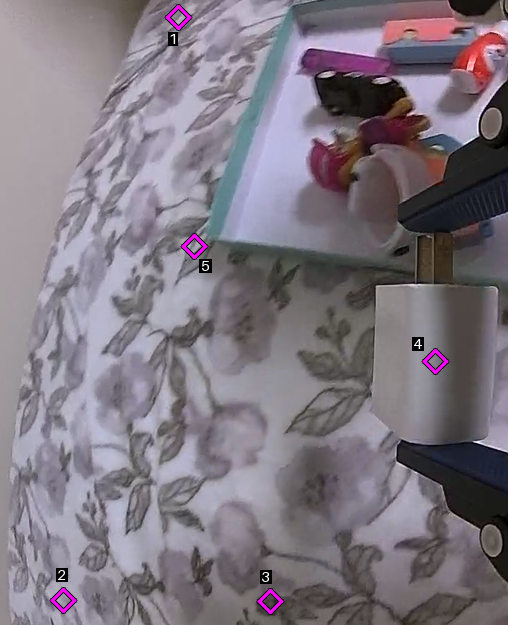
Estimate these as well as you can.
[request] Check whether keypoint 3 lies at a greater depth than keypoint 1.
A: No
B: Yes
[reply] A: No
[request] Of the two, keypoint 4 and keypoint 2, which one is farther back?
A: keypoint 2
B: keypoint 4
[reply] A: keypoint 2
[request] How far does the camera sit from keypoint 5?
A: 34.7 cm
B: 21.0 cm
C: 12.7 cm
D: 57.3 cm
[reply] A: 34.7 cm
